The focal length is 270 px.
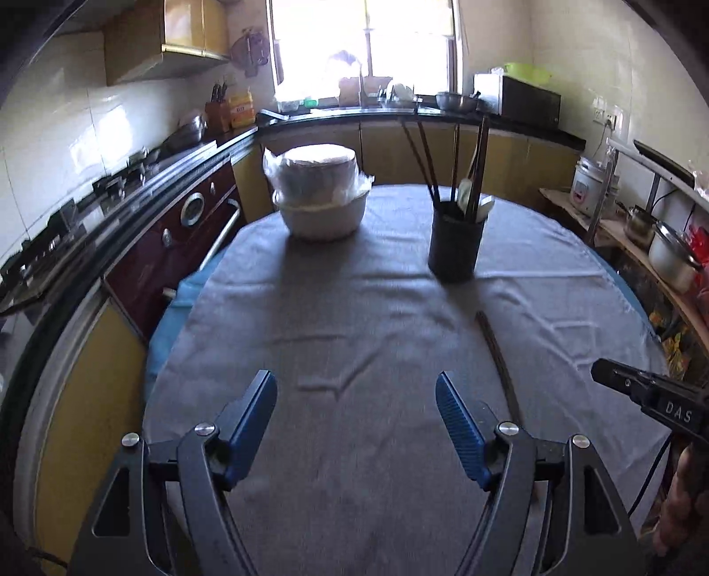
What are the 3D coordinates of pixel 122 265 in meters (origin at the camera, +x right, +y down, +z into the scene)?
(-0.342, -0.058, 0.289)

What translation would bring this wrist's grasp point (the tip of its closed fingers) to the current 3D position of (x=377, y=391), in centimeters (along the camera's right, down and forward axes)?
(2.4, 5.6, 14.2)

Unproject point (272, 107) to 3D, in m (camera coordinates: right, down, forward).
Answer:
(-0.490, -1.182, 1.266)

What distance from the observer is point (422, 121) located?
0.939 meters

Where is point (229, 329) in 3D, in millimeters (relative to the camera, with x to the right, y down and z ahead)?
(-172, 35, 346)

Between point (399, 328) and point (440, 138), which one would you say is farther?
point (440, 138)

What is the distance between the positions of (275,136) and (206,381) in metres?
1.039

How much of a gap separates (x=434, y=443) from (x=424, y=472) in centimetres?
3.0

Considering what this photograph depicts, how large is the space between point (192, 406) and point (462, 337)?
334mm

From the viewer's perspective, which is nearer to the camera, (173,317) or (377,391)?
(377,391)

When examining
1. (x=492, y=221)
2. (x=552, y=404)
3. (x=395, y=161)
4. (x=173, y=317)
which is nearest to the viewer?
(x=552, y=404)

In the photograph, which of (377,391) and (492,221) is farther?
(492,221)

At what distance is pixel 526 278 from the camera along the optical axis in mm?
386

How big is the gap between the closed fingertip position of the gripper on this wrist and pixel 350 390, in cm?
15.6

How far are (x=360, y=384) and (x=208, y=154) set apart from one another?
2.189 feet

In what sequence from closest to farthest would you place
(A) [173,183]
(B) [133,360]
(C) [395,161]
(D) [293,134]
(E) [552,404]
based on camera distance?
(E) [552,404] → (B) [133,360] → (A) [173,183] → (D) [293,134] → (C) [395,161]

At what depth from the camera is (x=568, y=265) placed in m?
0.406

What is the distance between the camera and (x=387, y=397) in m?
0.267

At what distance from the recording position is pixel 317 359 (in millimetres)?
306

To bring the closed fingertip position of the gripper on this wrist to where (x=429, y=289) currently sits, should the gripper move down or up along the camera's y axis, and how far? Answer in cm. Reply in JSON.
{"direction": "up", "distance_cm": 5.5}

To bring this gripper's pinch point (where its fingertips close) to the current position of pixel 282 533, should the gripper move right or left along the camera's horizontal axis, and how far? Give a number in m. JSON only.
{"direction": "left", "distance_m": 0.063}

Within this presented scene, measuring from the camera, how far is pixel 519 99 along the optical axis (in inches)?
36.60

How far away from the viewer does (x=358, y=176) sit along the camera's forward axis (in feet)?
1.515

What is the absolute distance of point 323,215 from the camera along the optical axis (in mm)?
425

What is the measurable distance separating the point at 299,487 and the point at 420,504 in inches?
4.30

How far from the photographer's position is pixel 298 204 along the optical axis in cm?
42.0

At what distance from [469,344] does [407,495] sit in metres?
0.188
